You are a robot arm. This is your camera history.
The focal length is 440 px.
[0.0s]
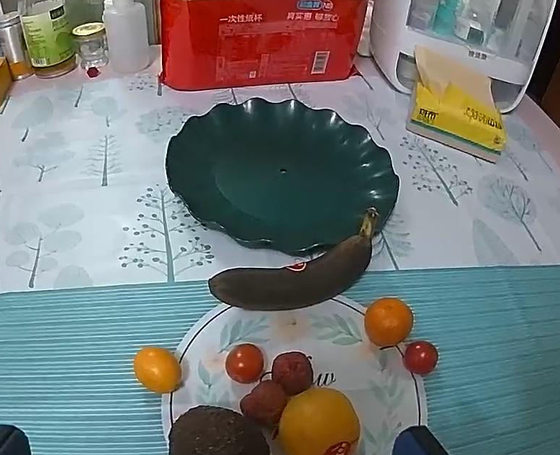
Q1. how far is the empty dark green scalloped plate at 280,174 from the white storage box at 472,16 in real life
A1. 416mm

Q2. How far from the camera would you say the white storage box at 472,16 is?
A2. 574mm

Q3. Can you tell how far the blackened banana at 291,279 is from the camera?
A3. 344mm

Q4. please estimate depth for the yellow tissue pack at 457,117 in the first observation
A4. 540mm

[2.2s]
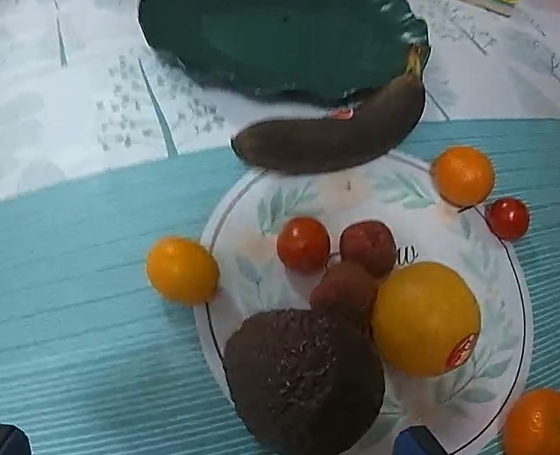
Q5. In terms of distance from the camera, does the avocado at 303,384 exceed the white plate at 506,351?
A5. no

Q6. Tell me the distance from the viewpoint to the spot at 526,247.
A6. 266mm

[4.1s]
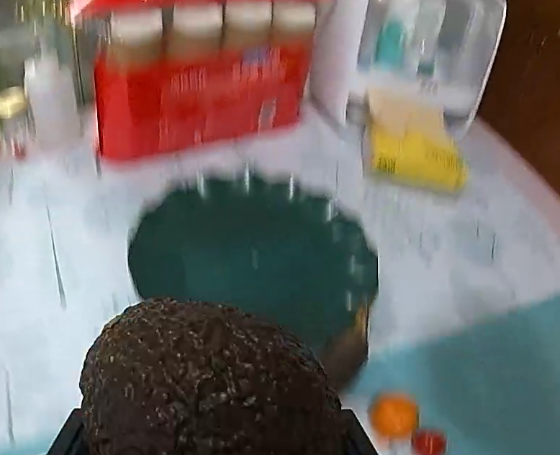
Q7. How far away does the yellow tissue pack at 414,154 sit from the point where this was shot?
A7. 545mm

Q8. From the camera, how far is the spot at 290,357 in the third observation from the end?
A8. 305mm

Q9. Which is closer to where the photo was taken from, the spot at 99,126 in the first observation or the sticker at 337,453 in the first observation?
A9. the sticker at 337,453 in the first observation

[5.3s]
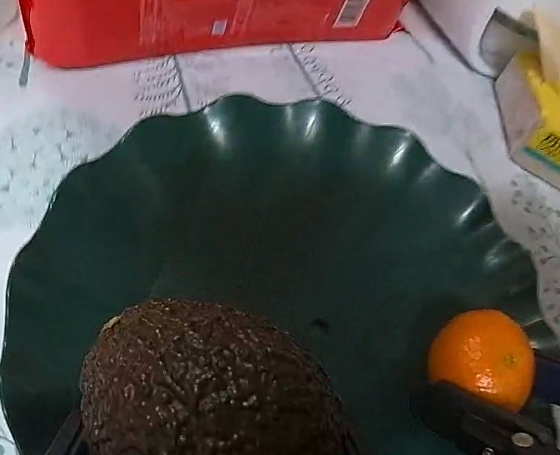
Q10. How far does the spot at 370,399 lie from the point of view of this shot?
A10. 167mm

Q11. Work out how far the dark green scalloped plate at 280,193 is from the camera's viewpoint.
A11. 213mm

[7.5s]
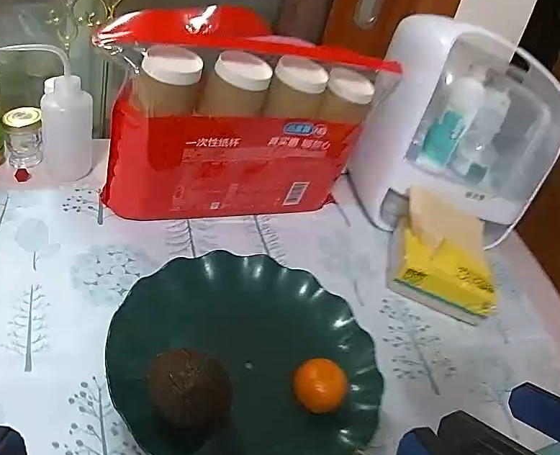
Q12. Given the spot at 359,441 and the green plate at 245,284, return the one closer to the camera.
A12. the spot at 359,441

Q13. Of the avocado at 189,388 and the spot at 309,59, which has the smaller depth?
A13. the avocado at 189,388

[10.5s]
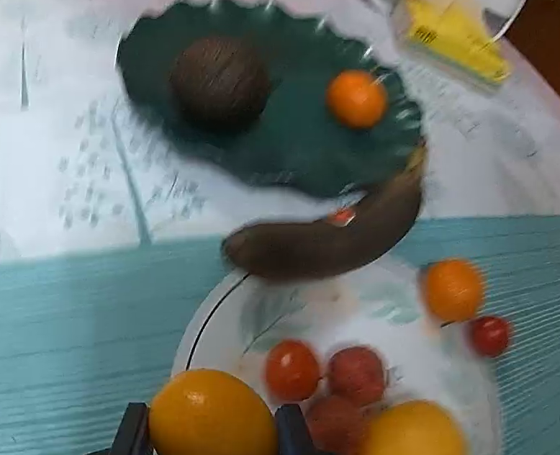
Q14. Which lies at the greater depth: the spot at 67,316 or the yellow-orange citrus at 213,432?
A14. the spot at 67,316

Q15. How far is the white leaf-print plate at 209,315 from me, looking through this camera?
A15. 218mm

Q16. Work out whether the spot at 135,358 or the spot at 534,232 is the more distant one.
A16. the spot at 534,232

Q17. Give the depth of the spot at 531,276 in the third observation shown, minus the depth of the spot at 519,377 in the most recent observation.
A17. 242mm

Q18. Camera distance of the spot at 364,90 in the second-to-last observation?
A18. 471mm

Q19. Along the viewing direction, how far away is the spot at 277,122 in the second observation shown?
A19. 241mm

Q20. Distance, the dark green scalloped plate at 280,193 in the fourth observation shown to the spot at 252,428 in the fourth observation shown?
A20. 147mm

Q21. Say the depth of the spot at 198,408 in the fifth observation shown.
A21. 277mm

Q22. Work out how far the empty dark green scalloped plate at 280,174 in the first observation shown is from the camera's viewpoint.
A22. 467mm

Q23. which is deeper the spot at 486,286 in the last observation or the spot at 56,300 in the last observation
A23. the spot at 486,286 in the last observation

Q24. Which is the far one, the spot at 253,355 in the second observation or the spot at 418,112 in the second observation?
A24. the spot at 418,112 in the second observation

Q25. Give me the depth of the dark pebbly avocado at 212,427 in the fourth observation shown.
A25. 73mm

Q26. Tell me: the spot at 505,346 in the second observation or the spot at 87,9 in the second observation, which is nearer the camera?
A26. the spot at 505,346 in the second observation

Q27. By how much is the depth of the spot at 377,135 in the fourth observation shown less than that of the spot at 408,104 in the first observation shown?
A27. 405mm

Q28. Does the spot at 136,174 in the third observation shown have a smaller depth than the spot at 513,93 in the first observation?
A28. yes

